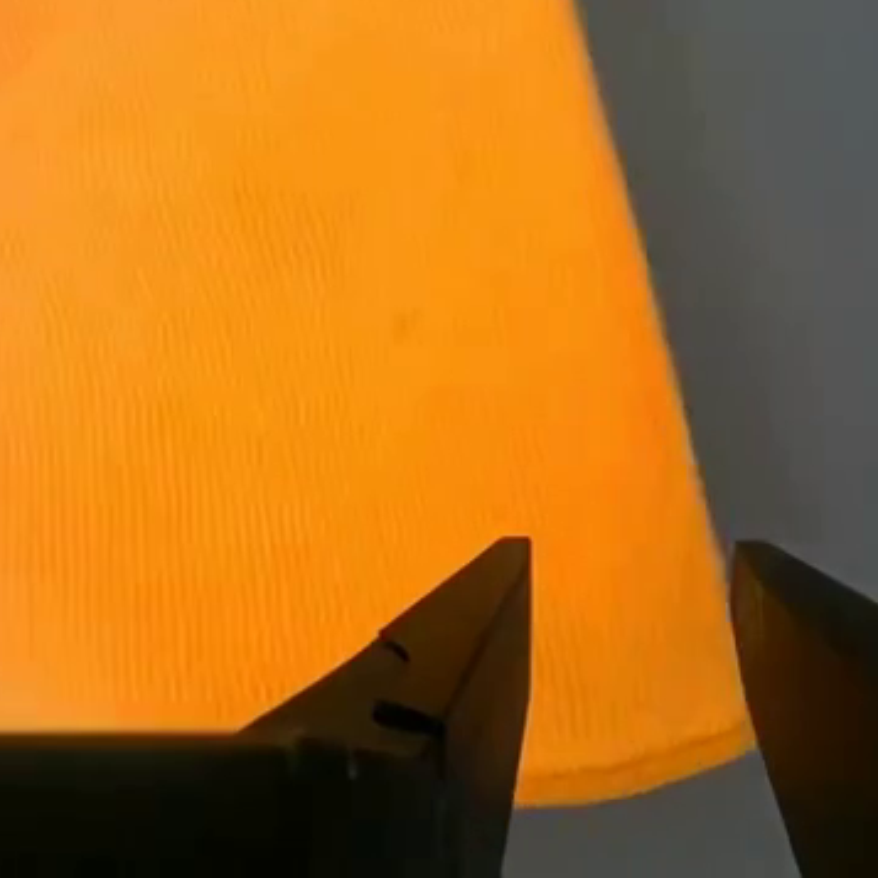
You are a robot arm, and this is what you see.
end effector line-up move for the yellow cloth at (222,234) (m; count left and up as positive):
(0.07, 0.04)
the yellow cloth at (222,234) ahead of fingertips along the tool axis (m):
0.06
